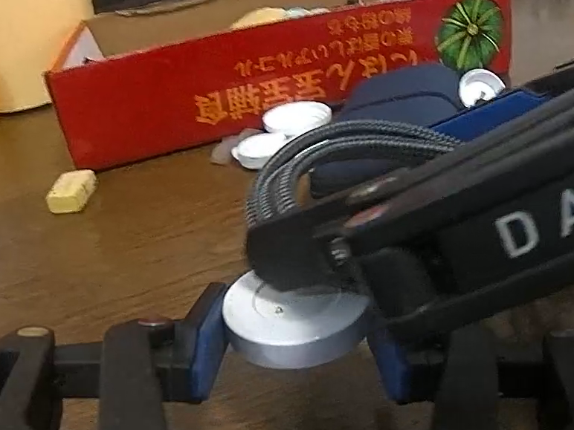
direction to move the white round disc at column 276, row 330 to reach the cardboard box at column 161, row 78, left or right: left
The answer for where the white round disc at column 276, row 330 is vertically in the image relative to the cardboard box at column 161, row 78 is down.
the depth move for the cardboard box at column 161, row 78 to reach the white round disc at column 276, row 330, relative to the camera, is closer
